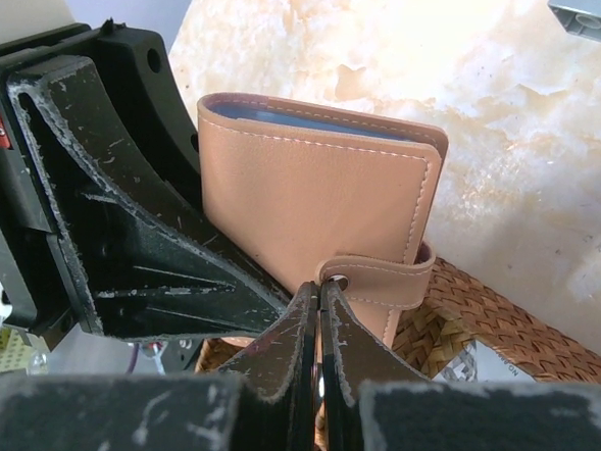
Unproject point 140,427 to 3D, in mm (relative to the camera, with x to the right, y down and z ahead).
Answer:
(-11, 14, 32)

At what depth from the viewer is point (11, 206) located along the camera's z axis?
0.455 ft

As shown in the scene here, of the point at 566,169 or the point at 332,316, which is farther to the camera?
the point at 566,169

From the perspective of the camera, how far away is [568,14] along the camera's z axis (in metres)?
0.209

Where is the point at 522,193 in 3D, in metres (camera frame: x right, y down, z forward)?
(0.121, -0.018, 0.232)

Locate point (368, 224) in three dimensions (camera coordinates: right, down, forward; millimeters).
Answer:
(21, 0, 134)

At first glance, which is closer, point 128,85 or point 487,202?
point 128,85

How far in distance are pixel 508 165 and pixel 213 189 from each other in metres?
0.175

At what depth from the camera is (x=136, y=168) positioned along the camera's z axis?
0.140m

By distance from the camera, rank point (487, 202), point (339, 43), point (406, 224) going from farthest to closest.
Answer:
point (339, 43), point (487, 202), point (406, 224)

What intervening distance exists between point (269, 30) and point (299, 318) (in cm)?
38.3

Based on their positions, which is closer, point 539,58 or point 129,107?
point 129,107

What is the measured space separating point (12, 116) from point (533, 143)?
230 millimetres

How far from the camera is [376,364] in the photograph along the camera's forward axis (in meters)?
0.080

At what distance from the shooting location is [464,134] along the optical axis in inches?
10.29

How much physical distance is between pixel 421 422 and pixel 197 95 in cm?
53.3

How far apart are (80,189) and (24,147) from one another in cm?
1.9

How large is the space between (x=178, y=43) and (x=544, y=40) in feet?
1.540

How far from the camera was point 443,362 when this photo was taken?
251 millimetres

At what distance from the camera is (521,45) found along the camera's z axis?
0.241 metres

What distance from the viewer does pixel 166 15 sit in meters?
0.608

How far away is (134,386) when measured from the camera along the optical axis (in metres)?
0.034

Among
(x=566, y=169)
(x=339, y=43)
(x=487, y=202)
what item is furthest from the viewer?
(x=339, y=43)
